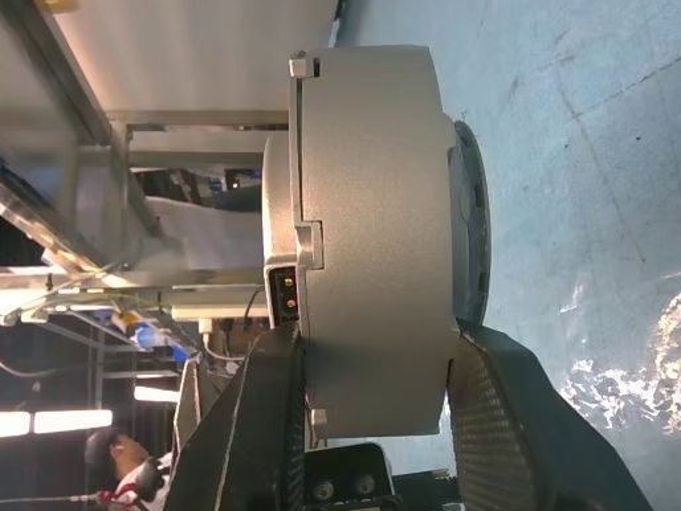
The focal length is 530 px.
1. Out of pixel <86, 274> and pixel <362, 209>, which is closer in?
pixel <362, 209>
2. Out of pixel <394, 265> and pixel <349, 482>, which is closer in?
pixel <394, 265>
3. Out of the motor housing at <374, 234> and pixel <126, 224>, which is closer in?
motor housing at <374, 234>
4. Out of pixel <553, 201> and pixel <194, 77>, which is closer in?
pixel <553, 201>
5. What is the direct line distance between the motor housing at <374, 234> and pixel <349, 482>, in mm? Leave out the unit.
159
